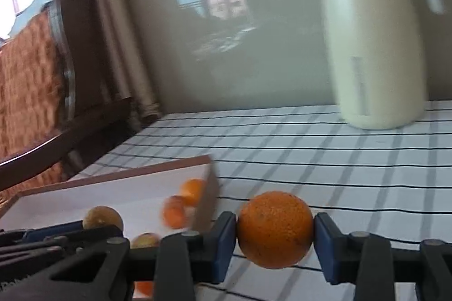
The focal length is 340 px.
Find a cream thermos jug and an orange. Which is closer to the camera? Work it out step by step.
Cream thermos jug: at (370, 20), depth ≈ 38.8 cm
Orange: at (274, 221), depth ≈ 13.2 cm
Comparison: 13.2 < 38.8
Closer to the camera: orange
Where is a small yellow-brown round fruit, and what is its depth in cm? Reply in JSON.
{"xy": [100, 215], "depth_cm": 18.4}
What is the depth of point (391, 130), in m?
0.44
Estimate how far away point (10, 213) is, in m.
0.37
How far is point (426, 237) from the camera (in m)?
0.25
